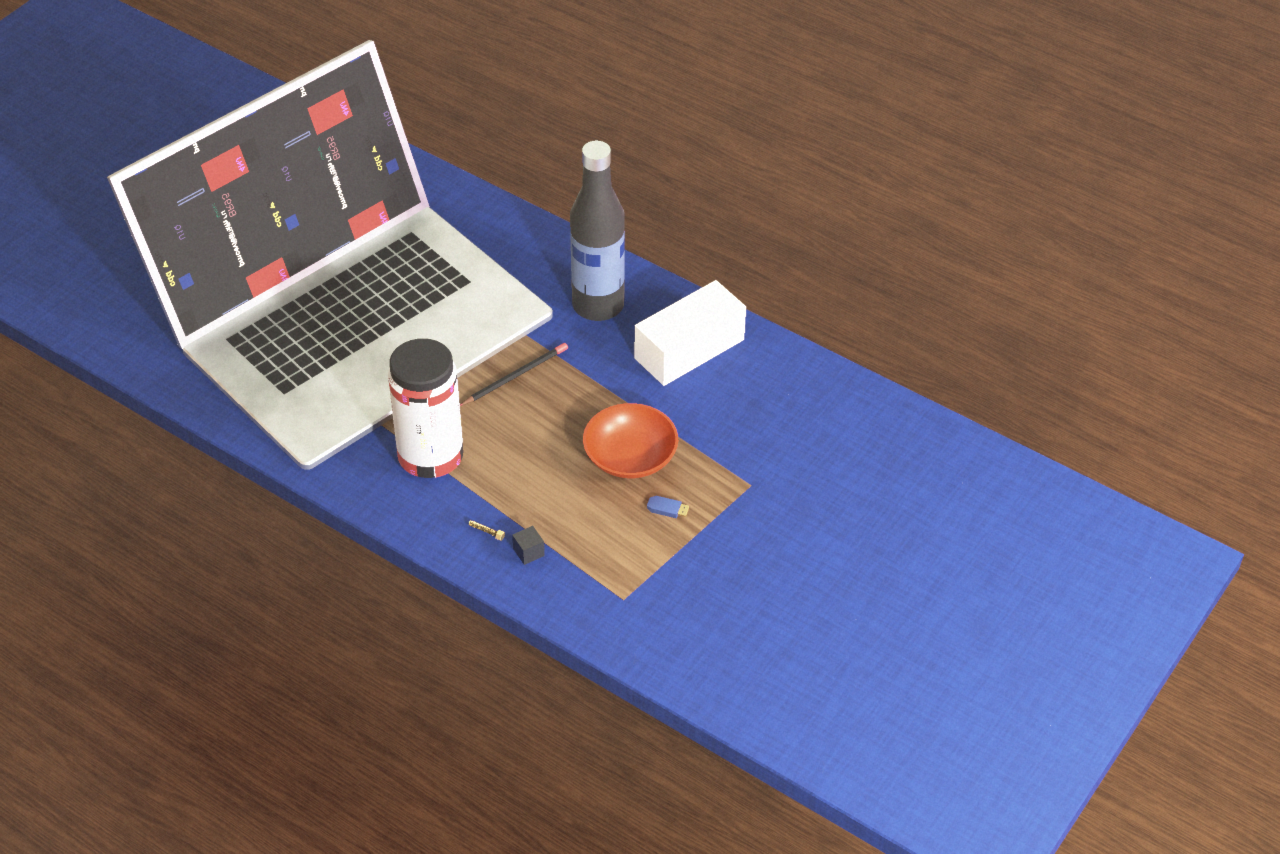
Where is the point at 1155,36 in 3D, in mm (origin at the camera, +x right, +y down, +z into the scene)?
(901, -683, 3752)

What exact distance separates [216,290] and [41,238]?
0.271 metres

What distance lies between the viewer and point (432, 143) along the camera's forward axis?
3.554 meters

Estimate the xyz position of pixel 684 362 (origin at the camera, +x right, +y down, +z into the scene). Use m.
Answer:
(0.049, -0.072, 2.378)

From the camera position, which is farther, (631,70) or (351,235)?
(631,70)

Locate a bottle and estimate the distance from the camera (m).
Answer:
(597, 239), 2.350 m

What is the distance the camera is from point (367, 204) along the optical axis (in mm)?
2498

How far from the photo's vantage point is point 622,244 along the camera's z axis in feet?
7.815

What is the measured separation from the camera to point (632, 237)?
11.183 ft

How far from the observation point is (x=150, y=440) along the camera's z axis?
10.239 ft

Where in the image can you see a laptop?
[312, 257]

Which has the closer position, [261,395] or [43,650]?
[261,395]

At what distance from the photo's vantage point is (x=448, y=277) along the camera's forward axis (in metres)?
2.472

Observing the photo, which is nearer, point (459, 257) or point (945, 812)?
point (945, 812)

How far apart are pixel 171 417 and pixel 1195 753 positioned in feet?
4.512

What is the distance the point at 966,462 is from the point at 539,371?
48.1 centimetres

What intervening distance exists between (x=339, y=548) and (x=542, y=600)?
2.850 ft

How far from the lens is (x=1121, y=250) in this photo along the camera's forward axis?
11.142 feet

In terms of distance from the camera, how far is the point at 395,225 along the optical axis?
8.303 ft
